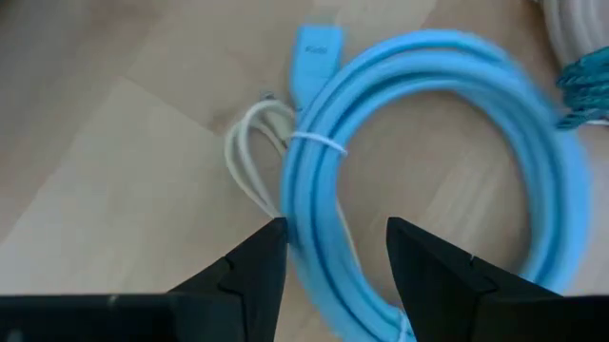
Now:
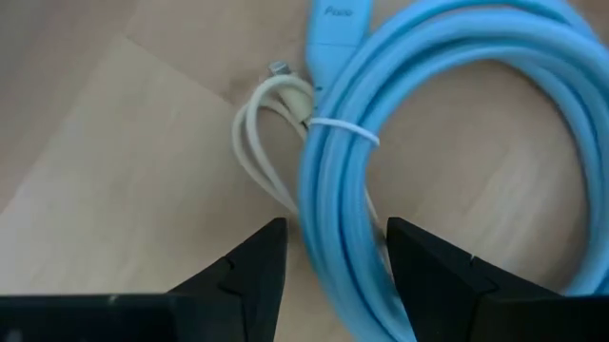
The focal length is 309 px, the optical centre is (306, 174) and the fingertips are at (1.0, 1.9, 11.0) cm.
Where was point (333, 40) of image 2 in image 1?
[311, 72]
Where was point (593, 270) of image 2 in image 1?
[535, 259]
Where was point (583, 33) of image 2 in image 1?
[512, 74]
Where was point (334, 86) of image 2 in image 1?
[312, 106]
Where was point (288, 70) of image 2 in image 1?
[274, 98]
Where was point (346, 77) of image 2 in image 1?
[322, 98]
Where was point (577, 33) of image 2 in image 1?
[507, 74]
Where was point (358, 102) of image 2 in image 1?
[330, 118]
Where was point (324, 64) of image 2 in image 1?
[303, 90]
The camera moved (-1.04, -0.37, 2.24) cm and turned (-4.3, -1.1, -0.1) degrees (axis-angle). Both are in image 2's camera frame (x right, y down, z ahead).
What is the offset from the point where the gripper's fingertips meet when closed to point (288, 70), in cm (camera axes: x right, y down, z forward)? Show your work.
Match in image 1: (274, 98)
Lens distortion: small
Without the rotation = (274, 98) rotated by (4.3, 1.1, 0.1) degrees = (280, 73)
Disparity in x = 280 − 288 = -8 px, too small to triangulate
Estimated depth ≈ 10.6 cm
Right of the camera = (x − centre x) × depth ÷ focal length = (288 − 306) × 10.6 ÷ 309 = -0.6 cm
Down from the camera = (y − centre y) × depth ÷ focal length = (70 − 174) × 10.6 ÷ 309 = -3.6 cm
From the fingertips = (right, down, depth) − fingertips = (-0.6, -3.6, 10.6) − (1.0, 1.9, 11.0) = (-1.6, -5.5, -0.4) cm
Is that point where the fingertips would close? no
